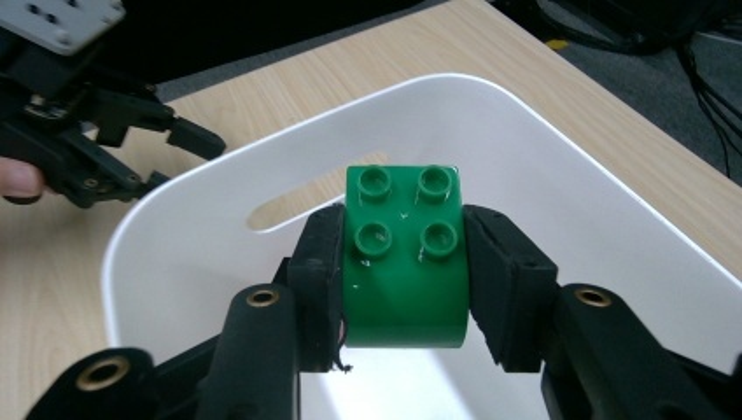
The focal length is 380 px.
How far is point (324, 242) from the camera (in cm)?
8.2
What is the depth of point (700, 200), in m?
0.318
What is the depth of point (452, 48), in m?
0.431
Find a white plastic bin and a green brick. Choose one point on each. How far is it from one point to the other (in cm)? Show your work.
White plastic bin: pixel (186, 256), depth ≈ 17.3 cm
Green brick: pixel (405, 272), depth ≈ 9.4 cm
Offset across the image ≈ 9.3 cm
Depth offset = 17.3 - 9.4 = 7.9 cm
Distance = sqrt(offset across the image^2 + depth offset^2) = sqrt(9.3^2 + 7.9^2) = 12.2 cm
